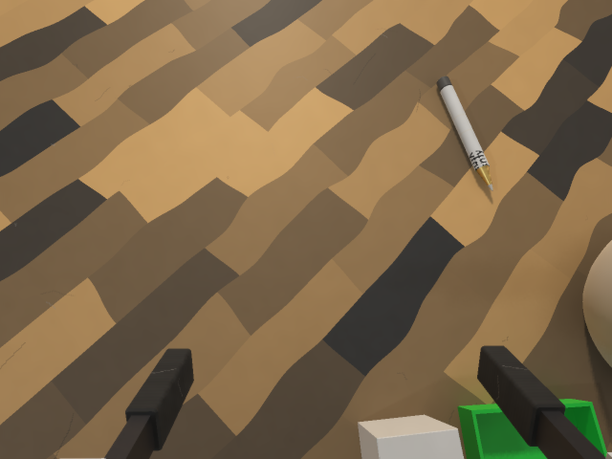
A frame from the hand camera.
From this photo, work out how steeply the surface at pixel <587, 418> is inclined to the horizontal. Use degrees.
90 deg
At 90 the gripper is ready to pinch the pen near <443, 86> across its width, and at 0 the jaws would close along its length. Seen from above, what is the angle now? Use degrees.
77 deg
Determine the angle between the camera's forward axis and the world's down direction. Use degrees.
21 deg
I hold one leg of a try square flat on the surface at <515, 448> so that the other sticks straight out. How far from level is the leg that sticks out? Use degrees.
90 deg
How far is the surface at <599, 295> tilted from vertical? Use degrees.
18 deg
